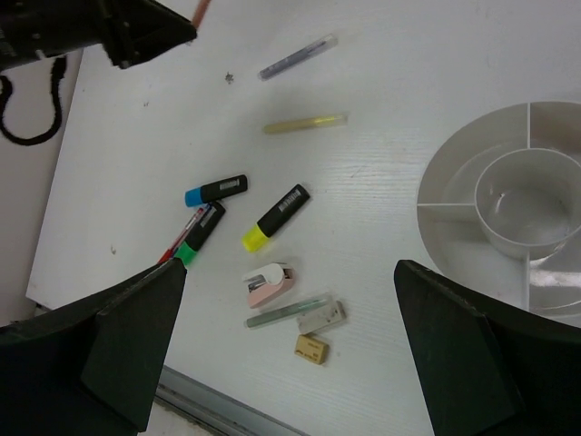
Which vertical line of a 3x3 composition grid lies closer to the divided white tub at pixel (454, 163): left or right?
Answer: Right.
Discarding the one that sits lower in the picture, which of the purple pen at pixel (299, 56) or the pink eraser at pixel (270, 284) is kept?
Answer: The purple pen.
